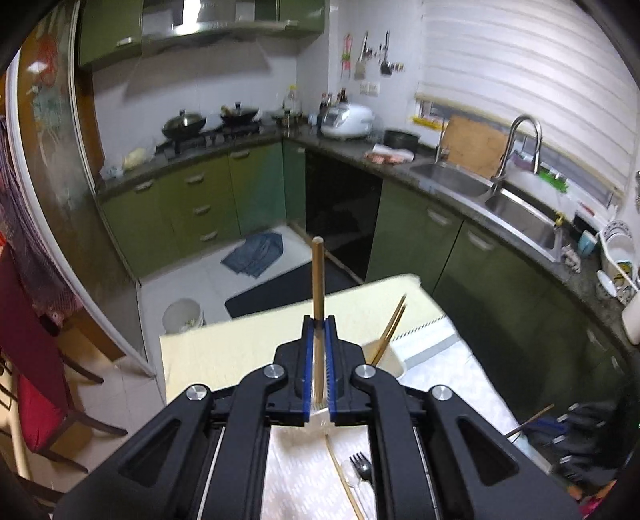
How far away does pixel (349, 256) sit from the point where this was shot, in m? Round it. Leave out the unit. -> 1.4
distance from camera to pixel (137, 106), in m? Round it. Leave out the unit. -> 1.1
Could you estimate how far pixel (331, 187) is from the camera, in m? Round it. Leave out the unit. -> 1.3
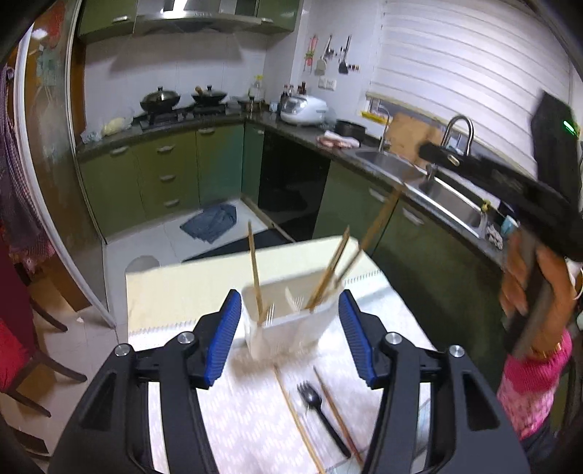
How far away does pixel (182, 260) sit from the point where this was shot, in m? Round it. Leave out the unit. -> 1.4
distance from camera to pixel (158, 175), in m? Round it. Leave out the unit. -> 1.3
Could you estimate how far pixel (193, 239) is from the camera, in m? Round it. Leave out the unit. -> 1.6
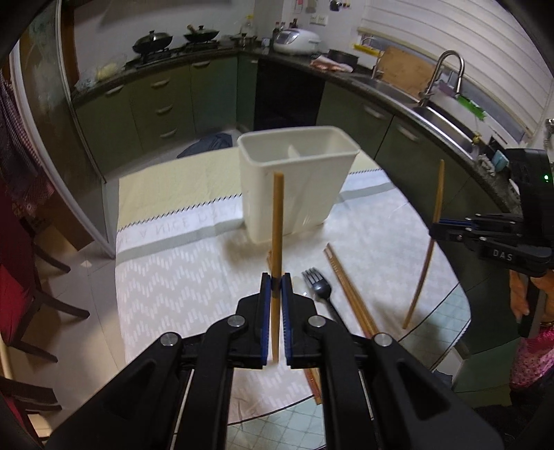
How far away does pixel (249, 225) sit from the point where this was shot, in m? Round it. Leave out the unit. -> 0.3
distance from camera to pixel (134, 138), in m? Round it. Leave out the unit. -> 1.2
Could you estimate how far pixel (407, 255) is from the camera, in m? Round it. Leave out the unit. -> 0.3
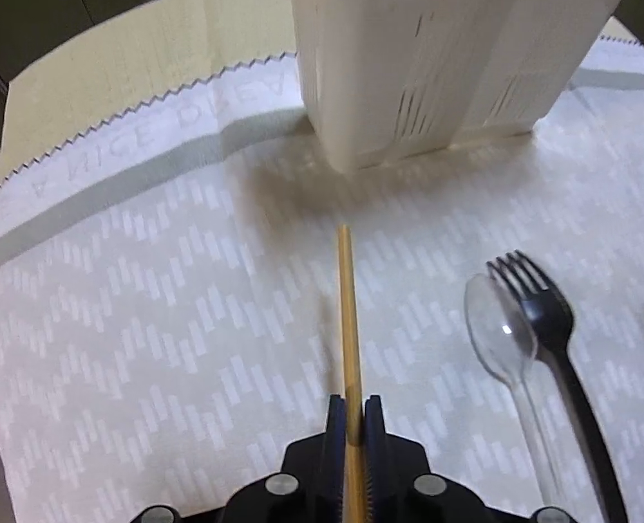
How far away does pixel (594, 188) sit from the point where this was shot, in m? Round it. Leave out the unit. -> 0.2
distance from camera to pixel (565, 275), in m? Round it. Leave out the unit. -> 0.2
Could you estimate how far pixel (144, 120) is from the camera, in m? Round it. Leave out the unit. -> 0.2
